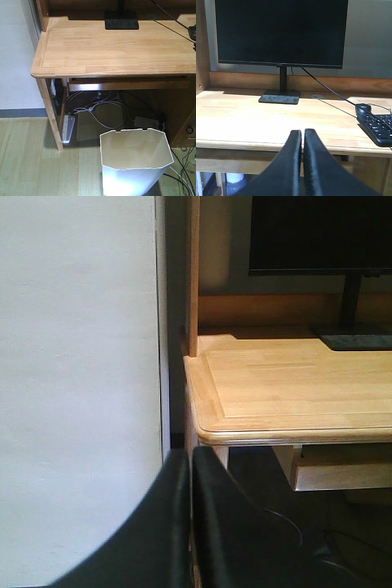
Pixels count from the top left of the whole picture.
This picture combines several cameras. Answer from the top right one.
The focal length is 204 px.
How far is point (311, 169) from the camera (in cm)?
8.1
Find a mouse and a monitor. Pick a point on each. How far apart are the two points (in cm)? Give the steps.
Mouse: pixel (364, 107), depth ≈ 81.8 cm
Monitor: pixel (282, 31), depth ≈ 85.0 cm
Gap in the image plane ≈ 45.7 cm
Depth gap = 85.0 − 81.8 = 3.2 cm
Straight-line distance = √(gap in the image plane² + depth gap²) = √(45.7² + 3.2²) = 45.8 cm
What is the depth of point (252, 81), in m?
1.06
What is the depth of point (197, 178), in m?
1.10
